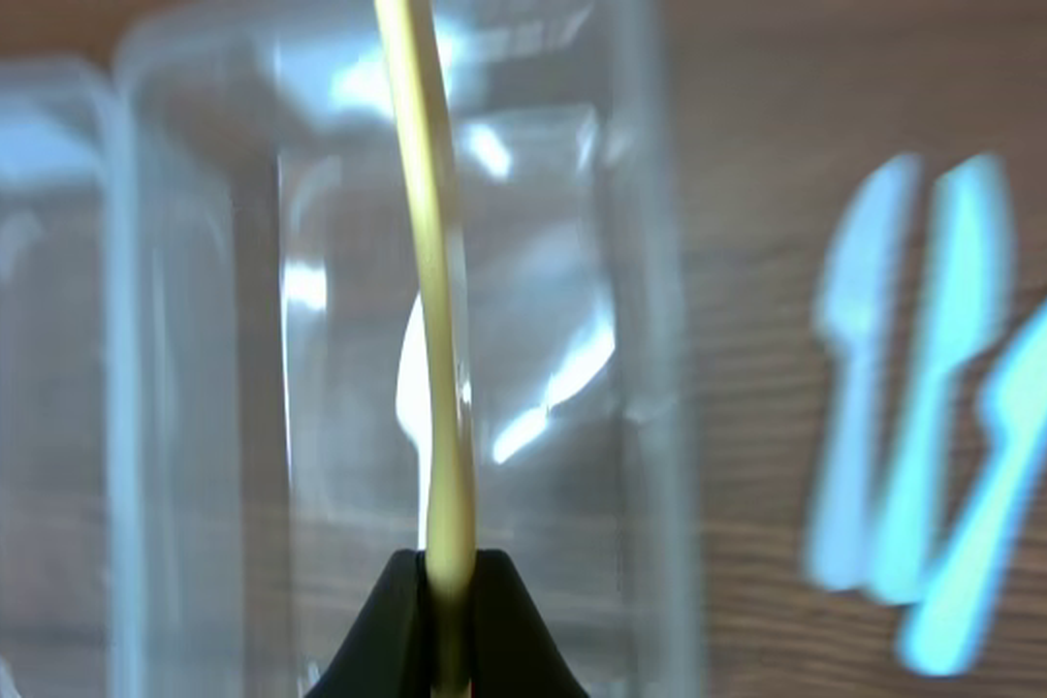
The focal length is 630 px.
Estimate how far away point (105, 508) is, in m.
0.334
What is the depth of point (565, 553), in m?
0.278
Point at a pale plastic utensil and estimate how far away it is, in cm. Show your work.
Pixel: (970, 251)
Opposite edges: (907, 601), (988, 156)
Size in pixels = sqrt((988 - 907)**2 + (601 - 156)**2) = 452 px
True size ~ 18.0 cm
Distance from the camera = focal length * true size / size in pixels = 630 * 18.0 / 452 = 25.1 cm
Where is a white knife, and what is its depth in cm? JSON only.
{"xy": [1022, 404], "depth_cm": 24.0}
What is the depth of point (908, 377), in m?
0.250
